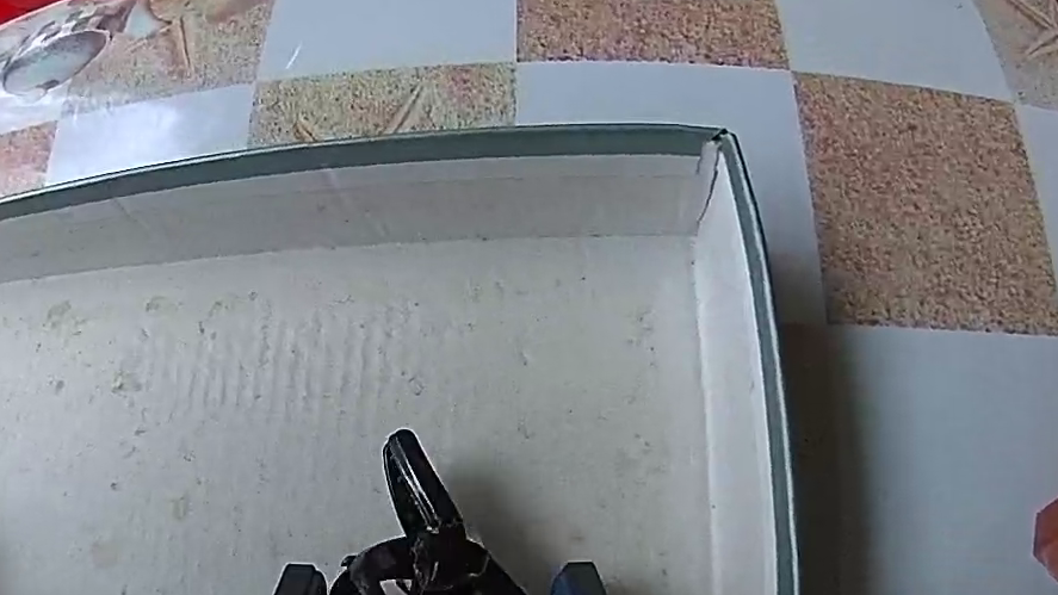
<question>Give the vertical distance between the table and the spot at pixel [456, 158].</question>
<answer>1.1 inches</answer>
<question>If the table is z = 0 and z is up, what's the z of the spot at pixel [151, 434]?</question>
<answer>0.0 inches</answer>
